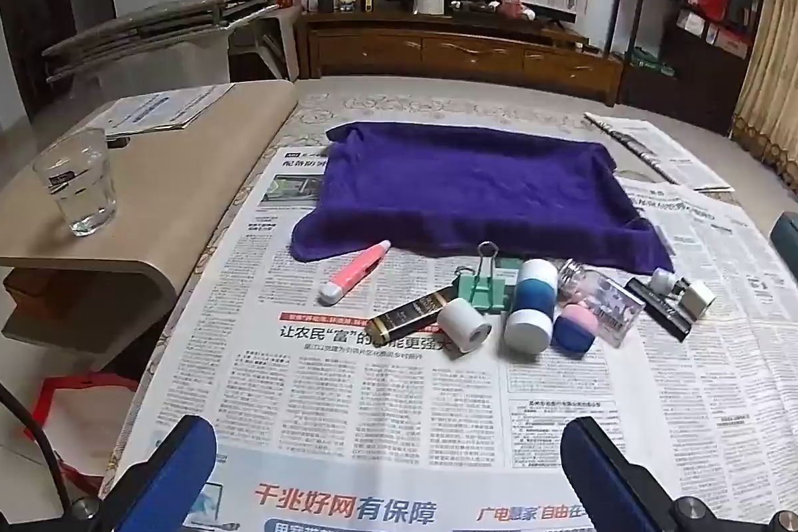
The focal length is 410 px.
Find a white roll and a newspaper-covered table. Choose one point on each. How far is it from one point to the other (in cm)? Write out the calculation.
White roll: at (465, 326), depth ≈ 29.2 cm
Newspaper-covered table: at (328, 413), depth ≈ 27.1 cm
Offset across the image ≈ 11.2 cm
Depth offset = 29.2 − 27.1 = 2.1 cm
Total distance = √(offset across the image² + depth offset²) = √(11.2² + 2.1²) = 11.4 cm
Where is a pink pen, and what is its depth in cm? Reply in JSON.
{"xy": [354, 272], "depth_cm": 34.8}
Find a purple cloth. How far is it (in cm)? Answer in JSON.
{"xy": [475, 192], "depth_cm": 44.9}
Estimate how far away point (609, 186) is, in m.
0.440
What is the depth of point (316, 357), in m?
0.301
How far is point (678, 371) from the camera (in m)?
0.290
